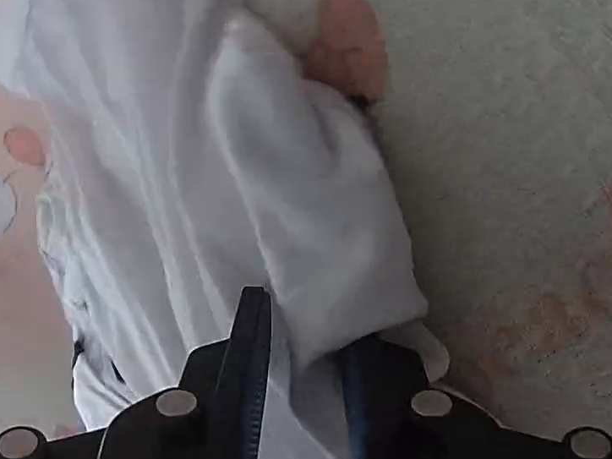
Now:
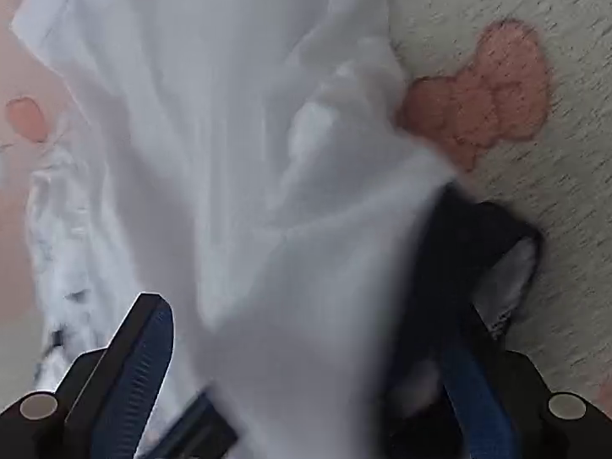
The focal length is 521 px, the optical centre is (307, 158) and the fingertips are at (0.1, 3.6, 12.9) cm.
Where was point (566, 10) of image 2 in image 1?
out of view
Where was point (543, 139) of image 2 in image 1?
[388, 98]
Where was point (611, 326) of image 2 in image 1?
[481, 283]
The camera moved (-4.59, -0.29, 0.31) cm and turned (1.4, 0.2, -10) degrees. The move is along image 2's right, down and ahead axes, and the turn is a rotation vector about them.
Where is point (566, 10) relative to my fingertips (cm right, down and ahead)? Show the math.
Match in image 1: out of view, so can't triangulate
Estimated depth ≈ 13.5 cm
Right of the camera ≈ 7.6 cm
Down from the camera ≈ -4.3 cm
Offset = (right, down, depth) - fingertips = (7.6, -4.3, 13.5) - (0.1, 3.6, 12.9) = (7.5, -7.9, 0.6) cm
Would the fingertips close on that exact spot? no
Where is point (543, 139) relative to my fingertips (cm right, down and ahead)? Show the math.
Match in image 1: (388, 98)
Lens distortion: too large to triangulate
Estimated depth ≈ 14.6 cm
Right of the camera ≈ 7.2 cm
Down from the camera ≈ -0.6 cm
Offset = (right, down, depth) - fingertips = (7.2, -0.6, 14.6) - (0.1, 3.6, 12.9) = (7.1, -4.2, 1.7) cm
Would the fingertips close on that exact spot? no
